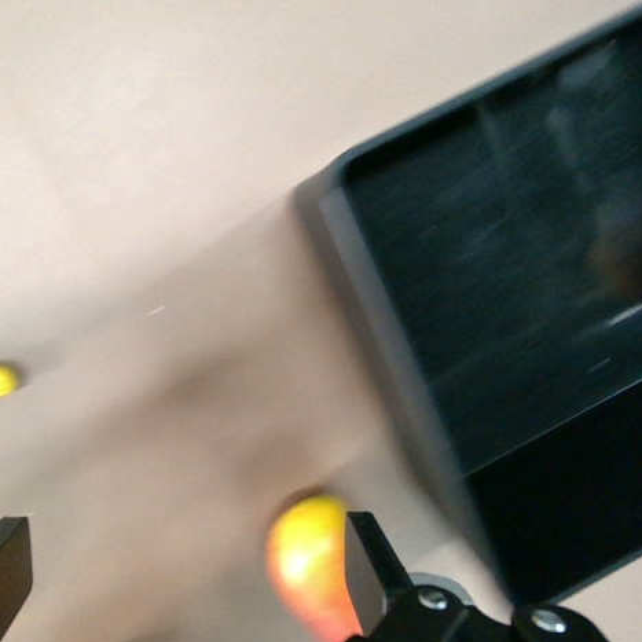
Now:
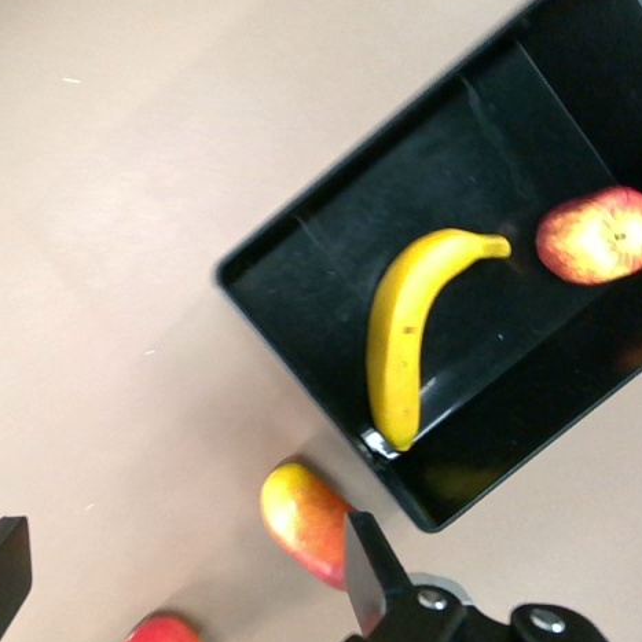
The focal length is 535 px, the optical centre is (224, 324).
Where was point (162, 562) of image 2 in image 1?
[117, 602]
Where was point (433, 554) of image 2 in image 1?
hidden
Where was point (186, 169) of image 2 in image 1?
[260, 49]
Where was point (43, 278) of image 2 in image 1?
[11, 167]
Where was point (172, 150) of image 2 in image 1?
[246, 14]
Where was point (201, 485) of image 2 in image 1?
[191, 506]
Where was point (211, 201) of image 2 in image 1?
[286, 105]
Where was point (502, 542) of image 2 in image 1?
hidden
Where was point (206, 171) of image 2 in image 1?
[289, 58]
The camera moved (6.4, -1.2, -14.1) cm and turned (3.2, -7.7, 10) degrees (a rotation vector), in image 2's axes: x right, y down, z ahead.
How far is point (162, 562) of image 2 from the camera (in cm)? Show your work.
In image 1: (117, 602)
Lens distortion: small
Without the rotation = (117, 602) rotated by (-3.2, 7.7, -10) degrees = (241, 646)
Shift in y = 646 - 562 = 84 px
Pixels from centre = 646 - 324 = 322 px
Depth = (focal length · move down - pixels from centre · move ahead) / shift = (535 · (-1.2) - 322 · (-14.1)) / 84 = (-642 - (-4540.2)) / 84 = 3898.2 / 84 = 46.4 cm
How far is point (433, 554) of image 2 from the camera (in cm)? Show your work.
In image 1: hidden, so can't triangulate
Depth ≈ 47.9 cm
